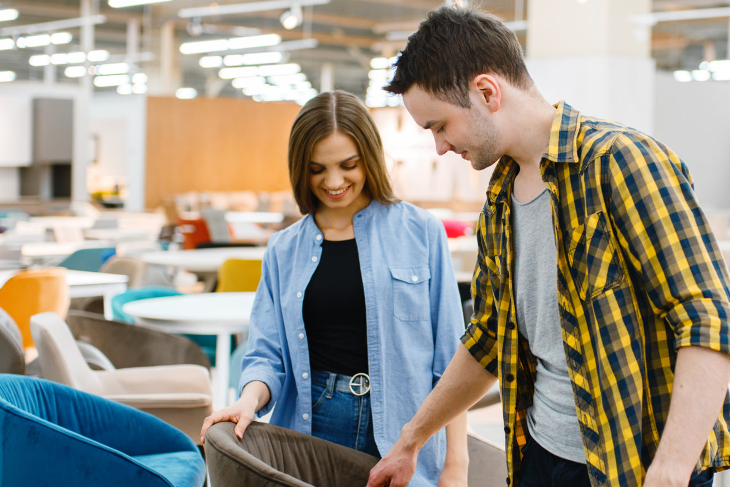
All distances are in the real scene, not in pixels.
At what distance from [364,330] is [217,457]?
613 mm

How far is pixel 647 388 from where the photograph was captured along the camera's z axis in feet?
5.20

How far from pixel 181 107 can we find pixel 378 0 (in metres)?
4.12

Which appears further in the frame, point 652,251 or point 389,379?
point 389,379

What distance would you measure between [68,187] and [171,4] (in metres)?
4.46

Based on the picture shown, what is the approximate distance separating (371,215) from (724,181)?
1572cm

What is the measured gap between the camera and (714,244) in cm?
158

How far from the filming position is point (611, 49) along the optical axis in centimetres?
1384

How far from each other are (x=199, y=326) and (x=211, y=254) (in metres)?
3.89

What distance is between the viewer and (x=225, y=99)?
21801mm

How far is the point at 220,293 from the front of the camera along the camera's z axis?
217 inches

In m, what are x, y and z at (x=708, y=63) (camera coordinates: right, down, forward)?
(6.34, -3.33, 21.05)

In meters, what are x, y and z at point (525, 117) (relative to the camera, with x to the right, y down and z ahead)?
(0.24, -0.19, 1.70)

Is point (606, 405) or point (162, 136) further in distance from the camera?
point (162, 136)

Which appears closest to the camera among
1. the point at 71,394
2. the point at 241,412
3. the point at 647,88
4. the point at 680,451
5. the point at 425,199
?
the point at 680,451

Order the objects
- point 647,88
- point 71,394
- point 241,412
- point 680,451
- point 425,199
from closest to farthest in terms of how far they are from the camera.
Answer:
point 680,451
point 241,412
point 71,394
point 647,88
point 425,199

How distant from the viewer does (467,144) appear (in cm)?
169

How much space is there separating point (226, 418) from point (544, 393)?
0.63 m

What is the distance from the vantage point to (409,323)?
7.69 ft

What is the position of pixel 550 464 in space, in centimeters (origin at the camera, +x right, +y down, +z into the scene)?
(28, 33, 172)

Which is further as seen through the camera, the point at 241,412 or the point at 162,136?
the point at 162,136

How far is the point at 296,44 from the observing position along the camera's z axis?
17.8 meters

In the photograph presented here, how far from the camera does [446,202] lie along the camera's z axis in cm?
1872
